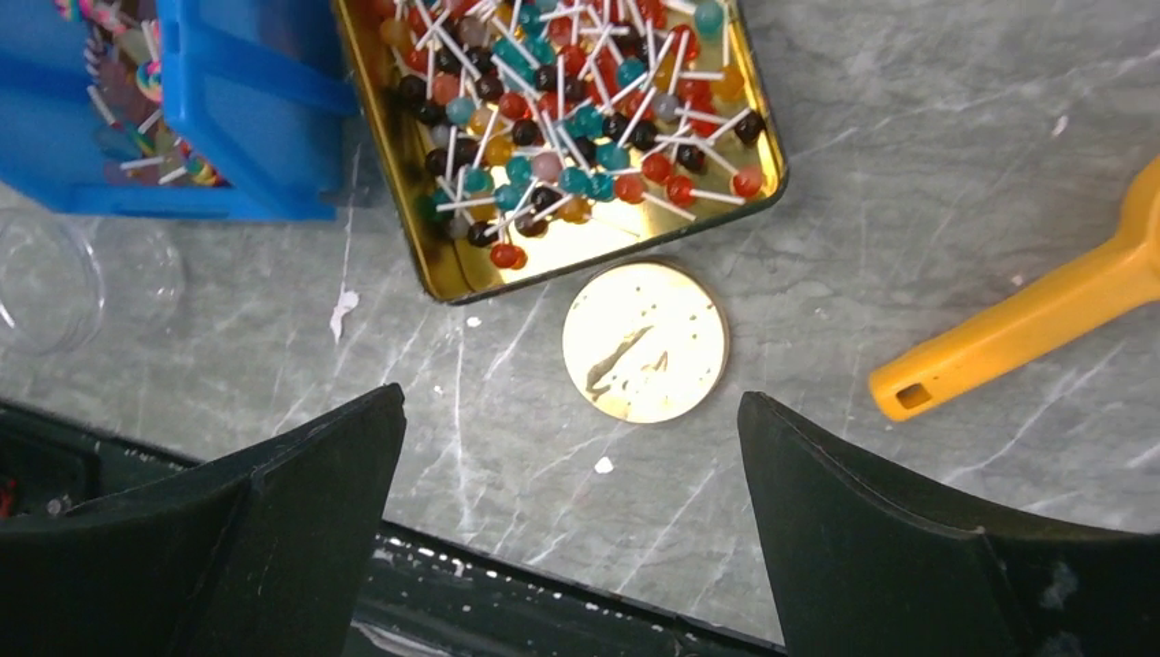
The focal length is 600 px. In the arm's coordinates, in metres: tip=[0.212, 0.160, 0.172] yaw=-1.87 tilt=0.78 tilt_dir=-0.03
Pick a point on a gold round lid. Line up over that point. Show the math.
Gold round lid: at (646, 329)
Spot straight below the gripper: (660, 326)
Error right in the picture: about -0.008 m
Error up in the picture: about -0.001 m
Picture right, in the arm's axes = (cos(yaw), sin(yaw)) = (cos(-1.87), sin(-1.87)) = (-0.295, -0.956)
Picture up, in the arm's axes = (-sin(yaw), cos(yaw)) = (0.956, -0.295)
Move = error right * picture right + error up * picture up = -0.008 * (-0.295, -0.956) + (-0.001) * (0.956, -0.295) = (0.001, 0.008) m
Target = tip + move = (0.212, 0.160) + (0.001, 0.008) = (0.213, 0.168) m
Distance to move = sqrt(0.001^2 + 0.008^2) = 0.008 m
Lined up to begin with (within 0.02 m)? 0.008 < 0.02, so yes
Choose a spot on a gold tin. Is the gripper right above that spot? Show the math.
Gold tin: at (625, 229)
Spot straight below the gripper: (660, 326)
Error right in the picture: about -0.019 m
Error up in the picture: about 0.048 m
Picture right, in the arm's axes = (cos(yaw), sin(yaw)) = (cos(-1.87), sin(-1.87)) = (-0.295, -0.956)
Picture up, in the arm's axes = (-sin(yaw), cos(yaw)) = (0.956, -0.295)
Move = error right * picture right + error up * picture up = -0.019 * (-0.295, -0.956) + 0.048 * (0.956, -0.295) = (0.051, 0.004) m
Target = tip + move = (0.212, 0.160) + (0.051, 0.004) = (0.263, 0.164) m
Distance to move = sqrt(0.051^2 + 0.004^2) = 0.051 m
Lined up (within 0.02 m)? 0.051 >= 0.02, so no
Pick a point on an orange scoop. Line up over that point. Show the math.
Orange scoop: at (1101, 286)
Spot straight below the gripper: (660, 326)
Error right in the picture: about 0.174 m
Error up in the picture: about 0.023 m
Picture right, in the arm's axes = (cos(yaw), sin(yaw)) = (cos(-1.87), sin(-1.87)) = (-0.295, -0.956)
Picture up, in the arm's axes = (-sin(yaw), cos(yaw)) = (0.956, -0.295)
Move = error right * picture right + error up * picture up = 0.174 * (-0.295, -0.956) + 0.023 * (0.956, -0.295) = (-0.029, -0.173) m
Target = tip + move = (0.212, 0.160) + (-0.029, -0.173) = (0.183, -0.013) m
Distance to move = sqrt((-0.029)^2 + (-0.173)^2) = 0.175 m
Lined up to begin with (within 0.02 m)? 0.175 >= 0.02, so no
